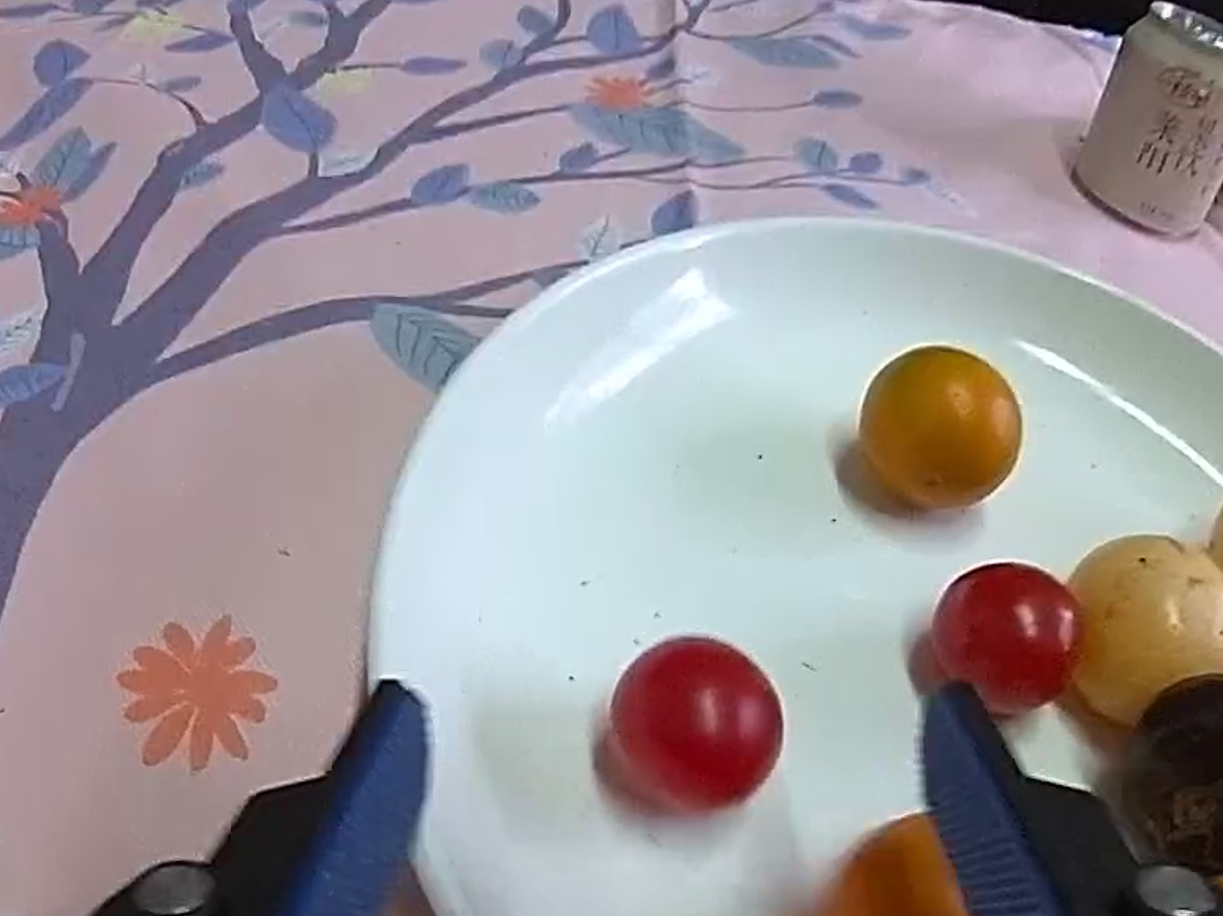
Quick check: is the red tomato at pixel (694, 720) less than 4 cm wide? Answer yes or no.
Yes.
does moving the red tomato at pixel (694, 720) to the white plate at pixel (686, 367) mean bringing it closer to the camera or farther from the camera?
Farther.
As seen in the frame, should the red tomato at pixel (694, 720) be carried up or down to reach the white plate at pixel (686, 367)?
Up.
